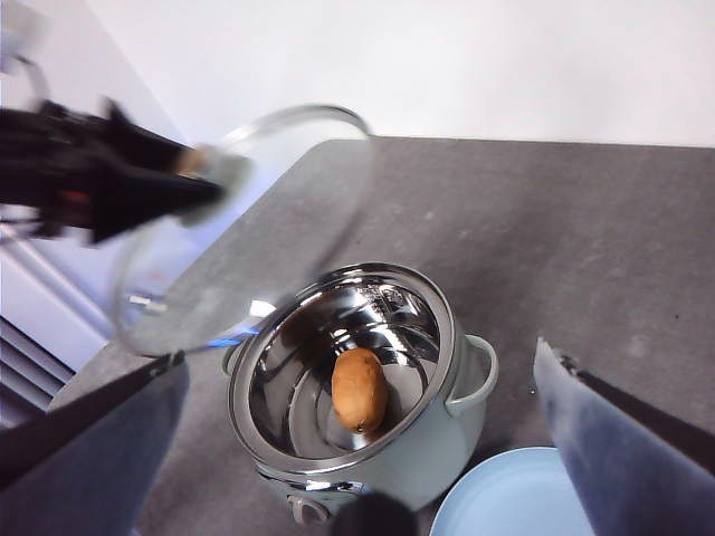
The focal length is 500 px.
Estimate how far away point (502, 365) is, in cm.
57.2
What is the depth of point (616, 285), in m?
0.59
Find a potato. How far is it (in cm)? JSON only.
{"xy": [359, 379], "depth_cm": 49.0}
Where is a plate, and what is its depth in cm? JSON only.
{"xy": [520, 491], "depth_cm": 46.6}
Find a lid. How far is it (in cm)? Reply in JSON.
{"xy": [168, 309], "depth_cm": 38.0}
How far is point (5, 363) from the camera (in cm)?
133.0
